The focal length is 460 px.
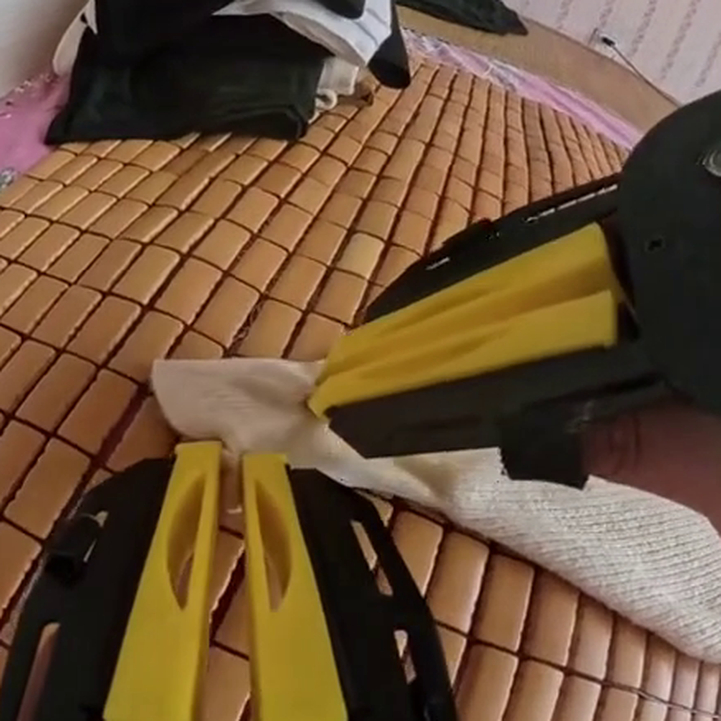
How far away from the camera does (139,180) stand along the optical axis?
12.29 inches

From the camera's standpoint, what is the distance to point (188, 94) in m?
0.347

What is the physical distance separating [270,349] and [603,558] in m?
0.196

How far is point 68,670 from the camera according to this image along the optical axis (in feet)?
0.163

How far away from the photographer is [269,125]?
1.219 feet

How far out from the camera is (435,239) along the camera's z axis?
34.1cm

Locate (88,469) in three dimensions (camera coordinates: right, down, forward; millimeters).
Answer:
(-117, 46, 173)

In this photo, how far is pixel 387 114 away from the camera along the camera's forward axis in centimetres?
47.8

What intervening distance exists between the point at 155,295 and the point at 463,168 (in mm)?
318

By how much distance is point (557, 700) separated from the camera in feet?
0.549

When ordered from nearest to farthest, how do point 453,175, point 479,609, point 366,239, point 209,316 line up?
point 479,609
point 209,316
point 366,239
point 453,175

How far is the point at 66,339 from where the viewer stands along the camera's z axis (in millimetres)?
210

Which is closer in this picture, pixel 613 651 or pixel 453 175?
pixel 613 651

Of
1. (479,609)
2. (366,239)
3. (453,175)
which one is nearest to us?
(479,609)

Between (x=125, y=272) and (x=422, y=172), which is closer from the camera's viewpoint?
(x=125, y=272)

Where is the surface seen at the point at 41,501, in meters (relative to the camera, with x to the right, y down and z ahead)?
(-0.133, 0.057, 0.158)

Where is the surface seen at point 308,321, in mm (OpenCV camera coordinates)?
(-28, -22, 258)

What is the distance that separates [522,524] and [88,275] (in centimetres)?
26.7

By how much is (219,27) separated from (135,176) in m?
0.161

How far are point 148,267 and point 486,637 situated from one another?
263 mm

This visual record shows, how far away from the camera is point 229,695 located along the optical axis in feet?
0.449

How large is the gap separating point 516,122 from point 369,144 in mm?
278

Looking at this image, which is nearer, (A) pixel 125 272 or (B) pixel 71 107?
(A) pixel 125 272
